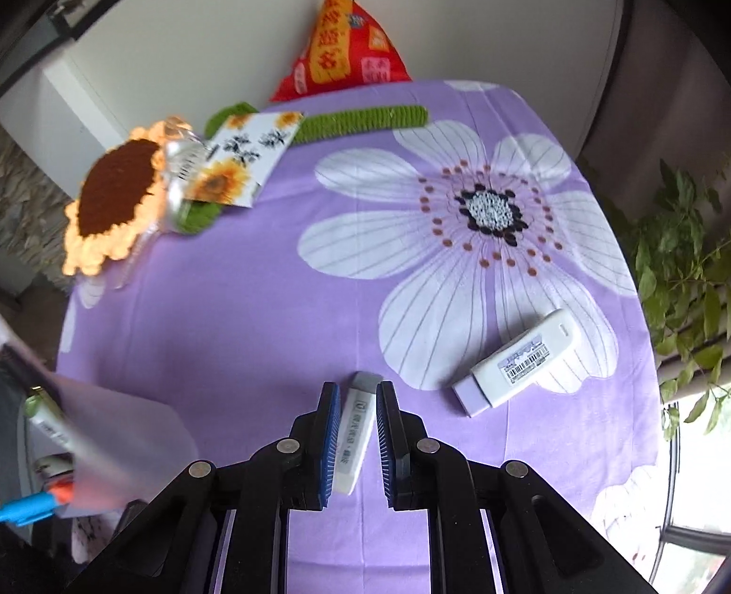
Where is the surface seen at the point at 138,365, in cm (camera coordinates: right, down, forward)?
(-18.0, 5.1, 17.5)

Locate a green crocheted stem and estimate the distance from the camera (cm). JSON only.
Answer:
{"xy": [362, 117], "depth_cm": 22.0}

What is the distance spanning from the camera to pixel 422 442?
0.262 ft

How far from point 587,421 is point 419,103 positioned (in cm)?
30.5

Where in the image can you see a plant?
(683, 276)

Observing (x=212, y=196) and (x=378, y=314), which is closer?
(x=378, y=314)

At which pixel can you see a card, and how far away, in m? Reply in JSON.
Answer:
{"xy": [244, 162], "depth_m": 0.205}

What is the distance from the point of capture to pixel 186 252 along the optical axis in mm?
210

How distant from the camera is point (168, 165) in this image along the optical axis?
176 millimetres

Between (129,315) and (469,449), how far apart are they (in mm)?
280

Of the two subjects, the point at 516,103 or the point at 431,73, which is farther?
the point at 431,73

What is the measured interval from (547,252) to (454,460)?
0.511 ft

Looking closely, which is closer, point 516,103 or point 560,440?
point 560,440

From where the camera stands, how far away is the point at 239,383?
0.159 m

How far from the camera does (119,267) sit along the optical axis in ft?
0.741

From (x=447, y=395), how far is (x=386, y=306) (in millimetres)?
60

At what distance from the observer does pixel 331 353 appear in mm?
160

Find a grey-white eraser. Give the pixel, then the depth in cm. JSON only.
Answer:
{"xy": [357, 432], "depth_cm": 13.1}

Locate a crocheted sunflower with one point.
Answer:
(112, 205)

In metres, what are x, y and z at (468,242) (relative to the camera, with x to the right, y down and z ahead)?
(0.065, -0.035, 0.177)

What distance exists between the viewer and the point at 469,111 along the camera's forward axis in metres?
0.235

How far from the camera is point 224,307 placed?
0.182 m
